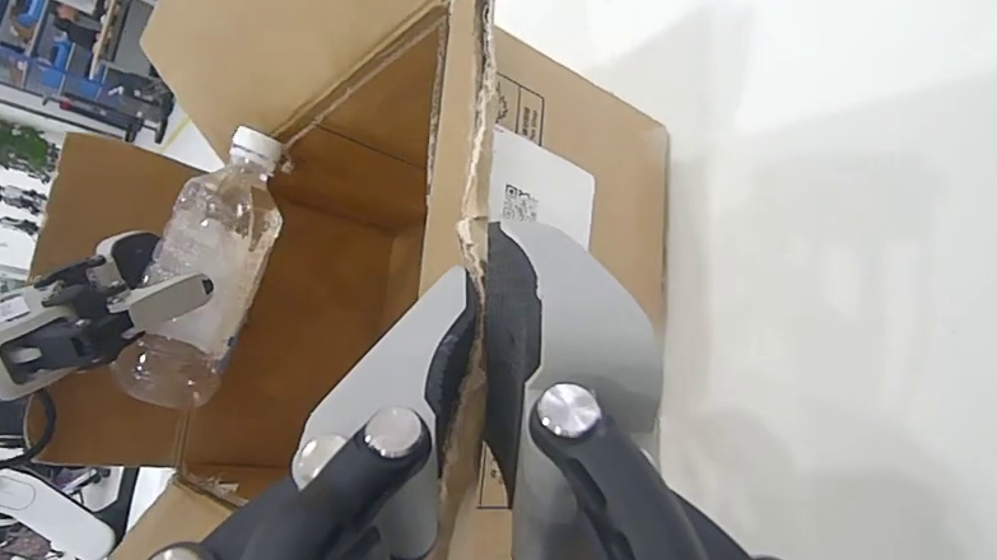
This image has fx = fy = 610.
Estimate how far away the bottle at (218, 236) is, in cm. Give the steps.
True size ≈ 17.9 cm
Opposite edges: (153, 402), (260, 134)
Size in the image = sqrt((260 - 153)^2 + (402 - 134)^2) = 289 px
Distance = focal length * true size / size in the image = 610 * 17.9 / 289 = 37.8 cm
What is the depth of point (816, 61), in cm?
29.2
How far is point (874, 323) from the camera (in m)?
0.249
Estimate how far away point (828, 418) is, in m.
0.256
